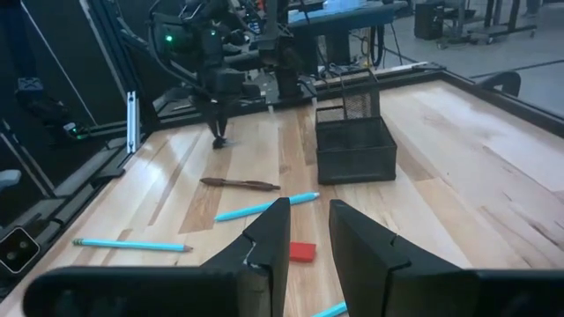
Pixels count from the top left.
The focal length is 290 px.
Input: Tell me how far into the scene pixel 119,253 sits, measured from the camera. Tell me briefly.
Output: 0.356 m, roughly.
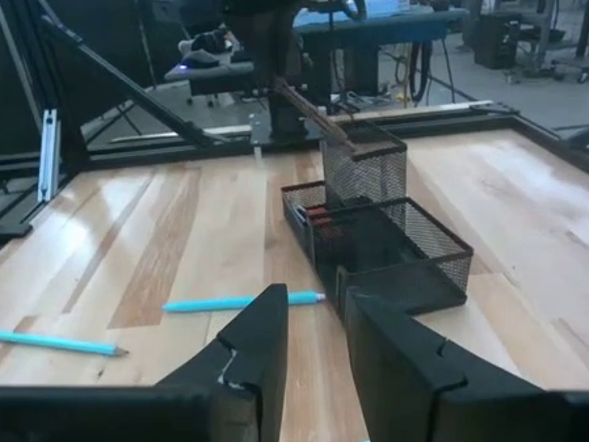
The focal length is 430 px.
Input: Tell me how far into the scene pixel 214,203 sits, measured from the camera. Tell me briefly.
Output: 0.554 m, roughly.
